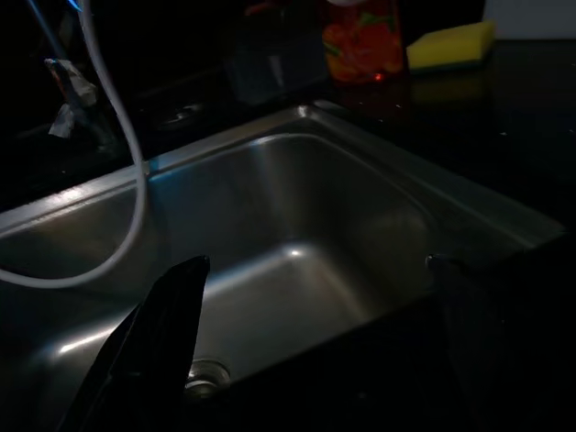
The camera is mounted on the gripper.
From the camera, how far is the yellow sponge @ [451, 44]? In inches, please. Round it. It's 15 inches away.
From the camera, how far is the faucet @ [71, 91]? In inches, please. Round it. It's 16 inches away.
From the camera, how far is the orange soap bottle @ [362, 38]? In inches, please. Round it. It's 15 inches away.
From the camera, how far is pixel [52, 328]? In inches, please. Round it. It's 18 inches away.
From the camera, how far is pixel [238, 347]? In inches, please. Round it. It's 18 inches away.
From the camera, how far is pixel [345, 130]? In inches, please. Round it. It's 15 inches away.
